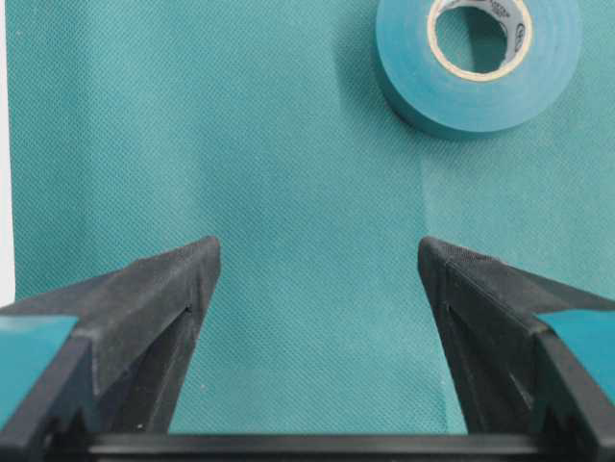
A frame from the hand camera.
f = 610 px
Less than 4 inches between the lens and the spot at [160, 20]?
No.
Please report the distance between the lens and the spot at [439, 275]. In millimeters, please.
The depth is 146 millimeters.
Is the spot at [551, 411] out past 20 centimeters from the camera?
No.
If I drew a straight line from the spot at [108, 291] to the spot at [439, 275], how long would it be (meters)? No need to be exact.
About 0.08 meters.
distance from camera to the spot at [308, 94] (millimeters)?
Its depth is about 228 millimeters.
